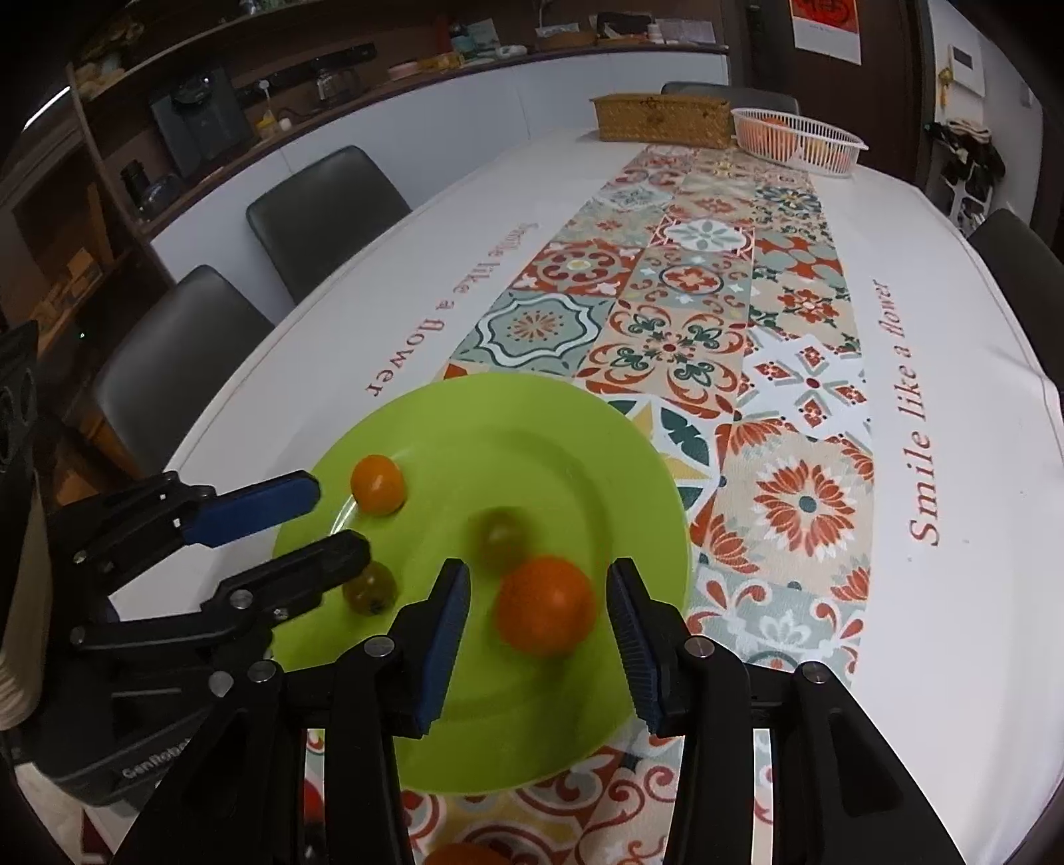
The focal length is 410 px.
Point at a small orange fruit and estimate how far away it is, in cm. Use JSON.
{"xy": [544, 605], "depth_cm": 14.0}
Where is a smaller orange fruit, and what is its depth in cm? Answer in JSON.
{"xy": [378, 488], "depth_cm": 20.1}
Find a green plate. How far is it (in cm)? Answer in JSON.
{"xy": [537, 446], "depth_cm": 21.5}
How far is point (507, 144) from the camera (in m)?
1.29
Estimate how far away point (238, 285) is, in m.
0.68
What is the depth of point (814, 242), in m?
0.31
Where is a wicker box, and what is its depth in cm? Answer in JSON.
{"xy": [670, 118], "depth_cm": 52.2}
